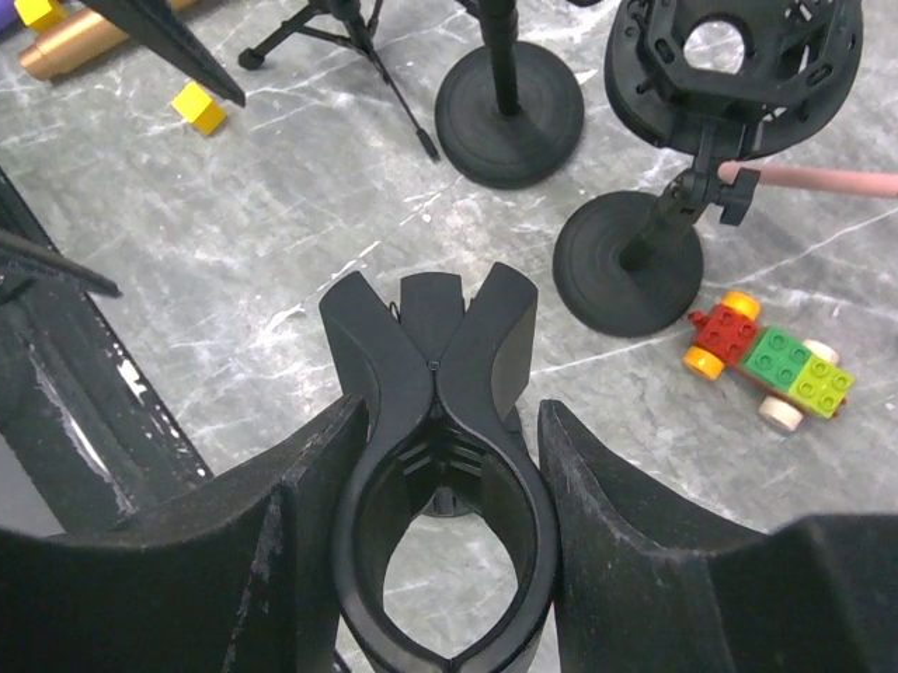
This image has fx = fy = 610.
What's the distance to the gold microphone from the camera position? Give it in inches. Tell me briefly. 19.2 inches, roughly.
How wide does the hand have to open to take the toy brick located at column 779, row 356? Give it in inches. Answer in a sentence. I'd put it at 1.3 inches.
